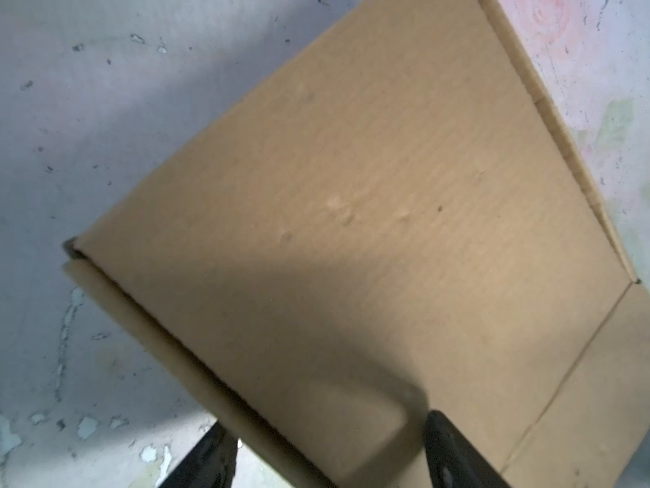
Need the left-right offset of the box at (367, 261) wrt the fingertips. Give it in cm.
1.4 centimetres right
Tell me whether the jaws would still fall short of the box at (367, 261) once pushed 4 centimetres along their axis.
A. No
B. Yes
A. No
wrist cam: the box at (367, 261) above or below the jaws' center line, how far
A. 4.9 centimetres down
B. 4.9 centimetres up
B. 4.9 centimetres up
